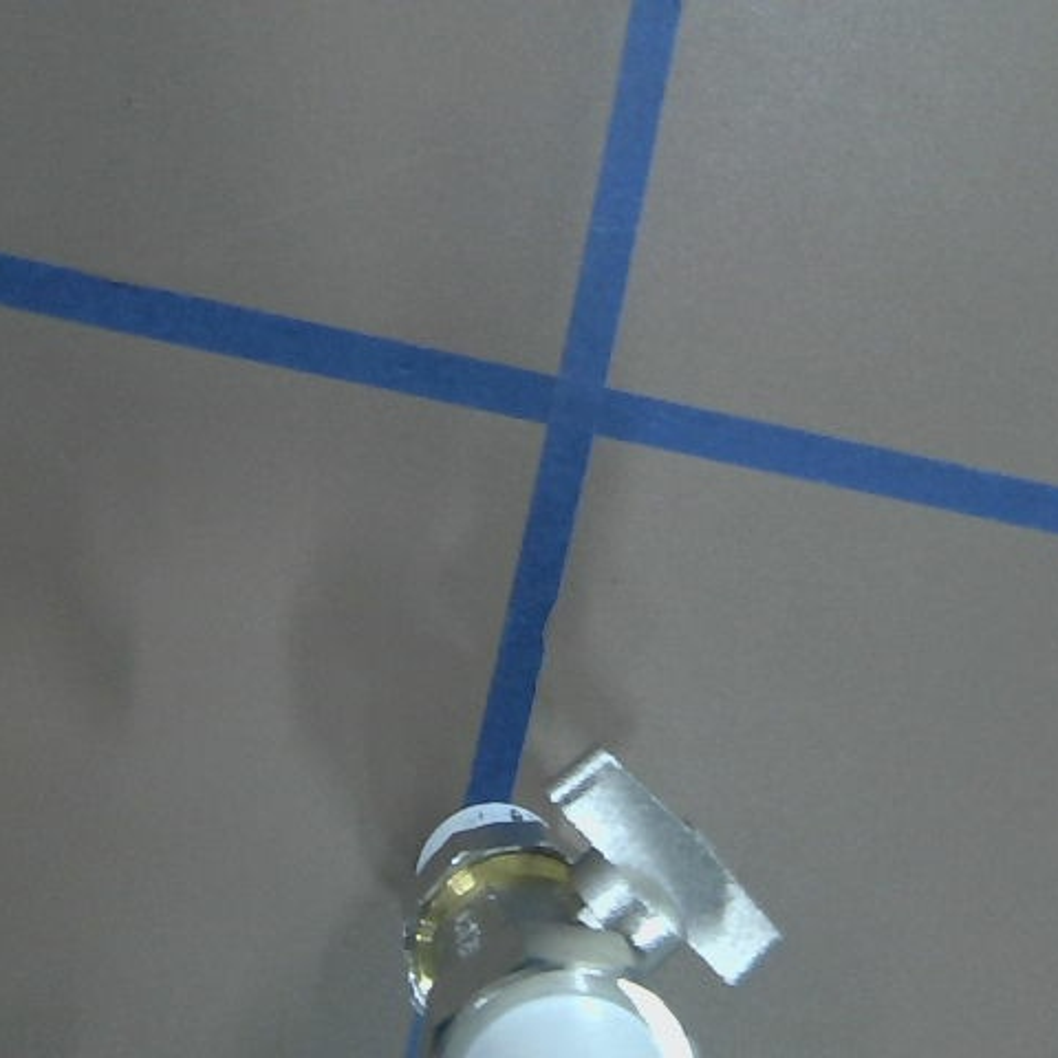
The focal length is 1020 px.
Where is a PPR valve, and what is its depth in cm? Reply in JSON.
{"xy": [536, 931], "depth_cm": 16.4}
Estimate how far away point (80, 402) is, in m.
0.20
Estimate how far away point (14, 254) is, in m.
0.20
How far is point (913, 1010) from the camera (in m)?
0.23
